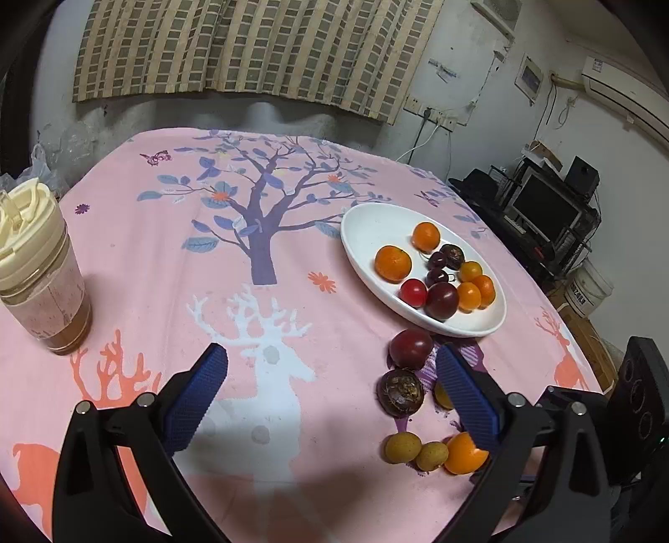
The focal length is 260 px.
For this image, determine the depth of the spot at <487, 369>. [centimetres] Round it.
Maybe 24 cm.

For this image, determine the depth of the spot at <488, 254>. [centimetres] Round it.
Maybe 46 cm.

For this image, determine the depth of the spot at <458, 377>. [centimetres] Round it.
Maybe 9 cm.

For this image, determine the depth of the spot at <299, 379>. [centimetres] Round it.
Maybe 19 cm.

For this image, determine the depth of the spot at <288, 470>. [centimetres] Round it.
Maybe 13 cm.

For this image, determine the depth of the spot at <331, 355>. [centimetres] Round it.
Maybe 21 cm.

